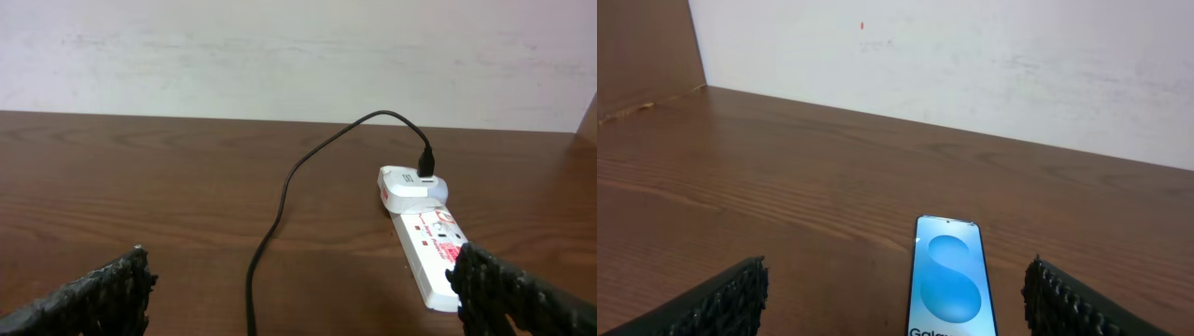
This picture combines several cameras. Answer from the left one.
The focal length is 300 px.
[INFO] the power strip @ (429, 247) left or right of hand: right
[INFO] jaw tips to the power strip @ (429, 247) forward along the tool axis: 6.4 inches
